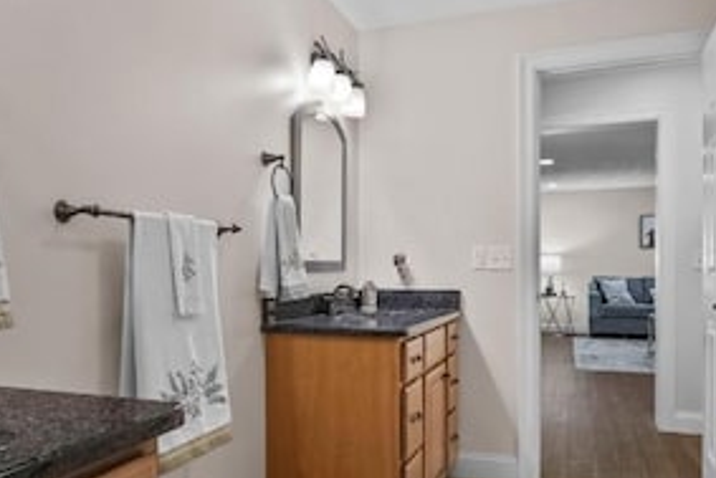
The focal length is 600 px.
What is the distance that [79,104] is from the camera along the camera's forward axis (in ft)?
4.65

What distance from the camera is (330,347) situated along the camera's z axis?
6.95 ft

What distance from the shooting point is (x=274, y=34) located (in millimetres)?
2321

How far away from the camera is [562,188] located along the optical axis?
30.2 ft

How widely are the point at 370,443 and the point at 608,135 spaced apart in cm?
490

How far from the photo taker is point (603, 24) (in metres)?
2.81

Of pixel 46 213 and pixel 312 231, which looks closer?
pixel 46 213

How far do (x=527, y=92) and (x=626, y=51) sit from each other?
462 mm

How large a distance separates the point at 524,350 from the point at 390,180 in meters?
1.07

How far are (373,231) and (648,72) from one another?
6.78ft

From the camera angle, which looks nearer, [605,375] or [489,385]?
[489,385]

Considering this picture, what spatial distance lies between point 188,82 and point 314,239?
1.00m

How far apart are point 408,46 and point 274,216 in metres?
1.39

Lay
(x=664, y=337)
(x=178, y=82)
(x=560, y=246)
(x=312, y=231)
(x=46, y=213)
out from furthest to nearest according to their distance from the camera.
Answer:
1. (x=560, y=246)
2. (x=664, y=337)
3. (x=312, y=231)
4. (x=178, y=82)
5. (x=46, y=213)

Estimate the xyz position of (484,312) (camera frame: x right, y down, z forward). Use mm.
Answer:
(619, 364, 2932)

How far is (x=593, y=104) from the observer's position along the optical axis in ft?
12.7

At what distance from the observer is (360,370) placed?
207cm

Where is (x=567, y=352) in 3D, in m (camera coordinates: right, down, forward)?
(2.45, 1.34, 6.97)

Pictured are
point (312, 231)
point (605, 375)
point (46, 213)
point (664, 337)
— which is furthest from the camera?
point (605, 375)

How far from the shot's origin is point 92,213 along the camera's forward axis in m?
1.40

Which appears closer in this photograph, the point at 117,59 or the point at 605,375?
the point at 117,59

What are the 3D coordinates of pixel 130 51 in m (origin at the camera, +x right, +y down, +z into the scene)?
(-0.60, -0.49, 1.58)

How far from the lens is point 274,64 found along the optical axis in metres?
2.32
